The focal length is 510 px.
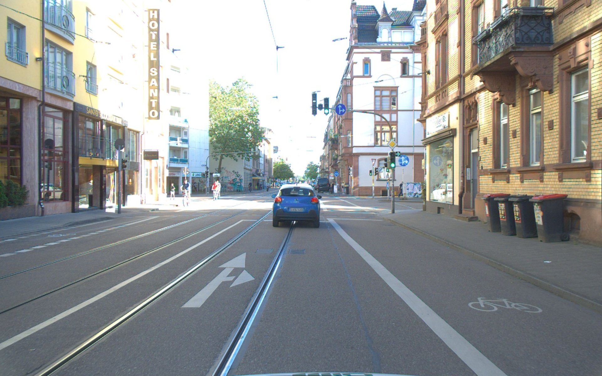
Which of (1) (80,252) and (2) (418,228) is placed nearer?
(1) (80,252)

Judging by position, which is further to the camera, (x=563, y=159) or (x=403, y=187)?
(x=403, y=187)

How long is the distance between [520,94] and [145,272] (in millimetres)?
11664

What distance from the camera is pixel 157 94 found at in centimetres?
3606

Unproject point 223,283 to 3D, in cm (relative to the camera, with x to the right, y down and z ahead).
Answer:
(-128, 145, 784)

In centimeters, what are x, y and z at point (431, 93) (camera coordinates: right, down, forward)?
(606, -421, 2446)

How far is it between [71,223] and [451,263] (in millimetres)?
15422

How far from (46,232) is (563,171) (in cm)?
1586

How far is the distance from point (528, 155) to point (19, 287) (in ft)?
42.8

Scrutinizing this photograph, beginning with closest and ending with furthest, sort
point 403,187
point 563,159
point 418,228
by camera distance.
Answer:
point 563,159, point 418,228, point 403,187

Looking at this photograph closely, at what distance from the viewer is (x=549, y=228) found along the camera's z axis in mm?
11959

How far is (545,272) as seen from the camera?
8513mm

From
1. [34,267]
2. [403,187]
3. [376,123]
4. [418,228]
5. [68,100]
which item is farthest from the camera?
[376,123]

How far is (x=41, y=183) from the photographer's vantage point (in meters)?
22.3

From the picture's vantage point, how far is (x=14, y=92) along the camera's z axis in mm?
20576

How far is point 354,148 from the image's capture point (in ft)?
196

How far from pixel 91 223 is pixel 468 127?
615 inches

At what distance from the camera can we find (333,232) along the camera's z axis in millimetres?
15857

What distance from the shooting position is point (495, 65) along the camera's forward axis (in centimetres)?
1460

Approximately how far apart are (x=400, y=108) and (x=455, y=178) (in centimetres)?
4029

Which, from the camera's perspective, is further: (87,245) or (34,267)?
(87,245)

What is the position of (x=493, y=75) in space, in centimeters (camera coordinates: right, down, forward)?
(560, -313, 1512)

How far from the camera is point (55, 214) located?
22889mm
